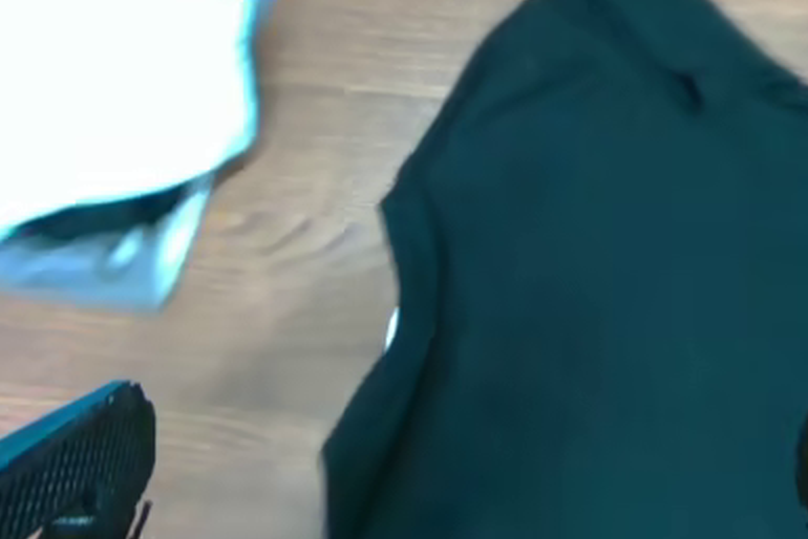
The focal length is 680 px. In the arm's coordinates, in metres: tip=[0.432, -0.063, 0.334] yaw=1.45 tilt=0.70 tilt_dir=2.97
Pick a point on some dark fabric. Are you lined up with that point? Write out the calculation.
Dark fabric: at (710, 242)
Going straight down, the gripper lands at: (454, 365)
Error right in the image ~ 0.165 m
Error up in the image ~ 0.079 m
Image right, in the arm's axes = (cos(yaw), sin(yaw)) = (cos(1.45), sin(1.45)) = (0.121, 0.993)
Image up, in the arm's axes = (-sin(yaw), cos(yaw)) = (-0.993, 0.121)
Move = error right * image right + error up * image up = 0.165 * (0.121, 0.993) + 0.079 * (-0.993, 0.121) = (-0.058, 0.173) m
Target = tip + move = (0.432, -0.063) + (-0.058, 0.173) = (0.374, 0.110) m
Distance to move = sqrt((-0.058)**2 + 0.173**2) = 0.182 m
Lined up (within 0.02 m)? 0.182 >= 0.02, so no
